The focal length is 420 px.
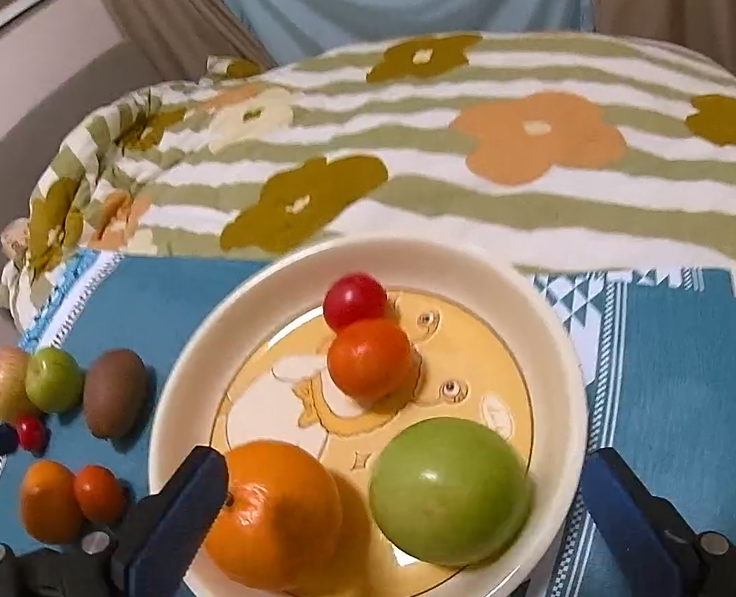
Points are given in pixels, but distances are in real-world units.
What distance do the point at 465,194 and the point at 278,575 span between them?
21.18 inches

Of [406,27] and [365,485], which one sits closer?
[365,485]

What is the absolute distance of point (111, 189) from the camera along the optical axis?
983 mm

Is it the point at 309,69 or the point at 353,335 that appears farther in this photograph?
the point at 309,69

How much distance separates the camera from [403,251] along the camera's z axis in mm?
219

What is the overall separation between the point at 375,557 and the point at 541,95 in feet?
2.53

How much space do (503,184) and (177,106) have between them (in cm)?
117.8

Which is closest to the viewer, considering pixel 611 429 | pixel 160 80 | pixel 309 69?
pixel 611 429

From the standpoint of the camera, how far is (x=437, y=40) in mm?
932

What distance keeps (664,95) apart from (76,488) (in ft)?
3.16

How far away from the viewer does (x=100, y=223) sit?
3.138 ft

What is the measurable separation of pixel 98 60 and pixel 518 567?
1871 mm

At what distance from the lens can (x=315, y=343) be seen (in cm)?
23.0

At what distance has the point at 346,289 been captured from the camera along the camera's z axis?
20.9 cm

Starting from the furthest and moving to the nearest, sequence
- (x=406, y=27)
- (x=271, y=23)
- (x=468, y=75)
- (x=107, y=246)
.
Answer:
1. (x=271, y=23)
2. (x=406, y=27)
3. (x=107, y=246)
4. (x=468, y=75)

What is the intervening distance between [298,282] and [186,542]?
173 mm

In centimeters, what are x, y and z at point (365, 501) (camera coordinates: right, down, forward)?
(-0.2, 8.6, 16.6)

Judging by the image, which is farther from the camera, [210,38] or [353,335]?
[210,38]

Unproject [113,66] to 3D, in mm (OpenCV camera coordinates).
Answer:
(-1015, -932, 1260)

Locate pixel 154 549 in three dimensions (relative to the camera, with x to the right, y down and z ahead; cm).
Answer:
(-4.3, 4.8, 6.5)

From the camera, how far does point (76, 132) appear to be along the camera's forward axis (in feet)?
3.00

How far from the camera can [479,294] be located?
19.9cm

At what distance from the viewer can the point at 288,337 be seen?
0.24m
